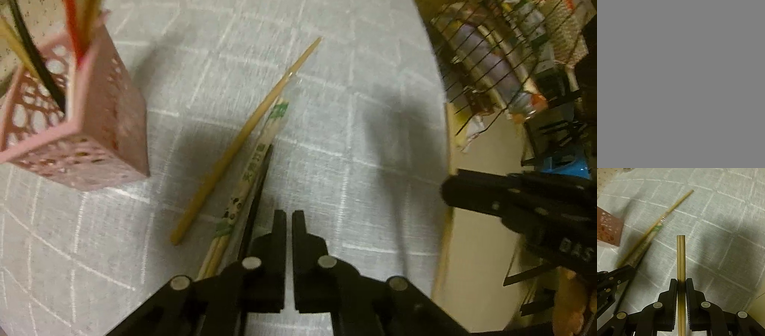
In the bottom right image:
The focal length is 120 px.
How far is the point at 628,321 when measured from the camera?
0.063 m

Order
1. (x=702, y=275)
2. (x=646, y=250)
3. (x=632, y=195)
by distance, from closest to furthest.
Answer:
(x=702, y=275)
(x=646, y=250)
(x=632, y=195)

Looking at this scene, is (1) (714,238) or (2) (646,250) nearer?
(1) (714,238)

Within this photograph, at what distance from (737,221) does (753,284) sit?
108 mm

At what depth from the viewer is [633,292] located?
22.2 cm

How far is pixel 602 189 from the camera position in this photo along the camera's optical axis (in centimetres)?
52.3

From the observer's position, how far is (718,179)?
0.213 metres

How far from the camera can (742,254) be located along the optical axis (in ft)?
0.563

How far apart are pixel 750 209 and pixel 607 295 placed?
255 mm

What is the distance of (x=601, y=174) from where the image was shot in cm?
45.6

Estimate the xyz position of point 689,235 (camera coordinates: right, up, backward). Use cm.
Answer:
(1.5, 2.9, -20.9)

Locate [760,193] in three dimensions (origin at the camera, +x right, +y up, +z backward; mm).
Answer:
(158, 118, -177)

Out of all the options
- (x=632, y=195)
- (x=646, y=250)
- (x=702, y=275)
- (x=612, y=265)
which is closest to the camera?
(x=702, y=275)

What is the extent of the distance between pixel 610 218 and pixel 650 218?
0.099m

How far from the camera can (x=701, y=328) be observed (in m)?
0.066

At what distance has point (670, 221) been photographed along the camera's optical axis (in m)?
0.229

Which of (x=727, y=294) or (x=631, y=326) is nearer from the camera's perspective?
(x=631, y=326)

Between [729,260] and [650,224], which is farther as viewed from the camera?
[650,224]

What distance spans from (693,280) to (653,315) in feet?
0.418

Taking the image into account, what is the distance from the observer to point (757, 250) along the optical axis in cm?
16.4

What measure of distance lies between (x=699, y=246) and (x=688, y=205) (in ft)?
0.288

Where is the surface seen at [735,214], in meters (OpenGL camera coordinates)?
(0.097, 0.067, -0.188)

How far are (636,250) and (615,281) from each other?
10.7 centimetres
